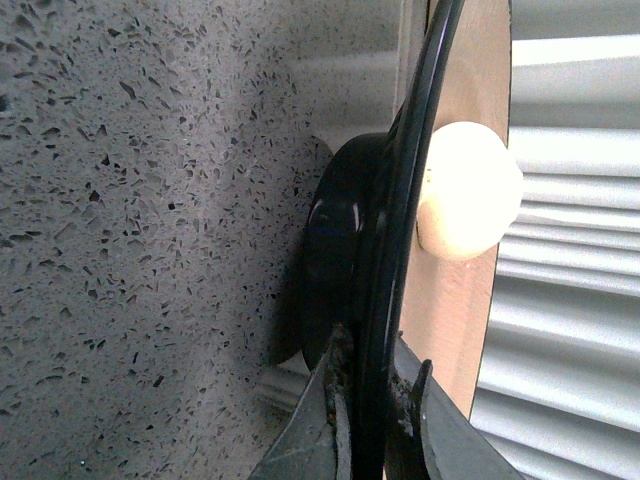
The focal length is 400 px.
Distance from camera to the spot at <395, 205>: does it exceed 17 centimetres? Return a boolean.
=> false
Quick sanity check: the spot at <324, 382> more than 20 centimetres out from the camera? Return a boolean.
=> false
How much distance separates the camera from the spot at <164, 386> (cm)? Answer in a sentence.
=> I'd say 10.4 centimetres.
Guess how far the spot at <532, 314> is from the lens. [cm] Answer in a sentence.
=> That's 58.1 centimetres.
how far away is the spot at <115, 103> from the camera in this shot
[cm] Answer in a sentence.
=> The spot at <115, 103> sits about 8.2 centimetres away.
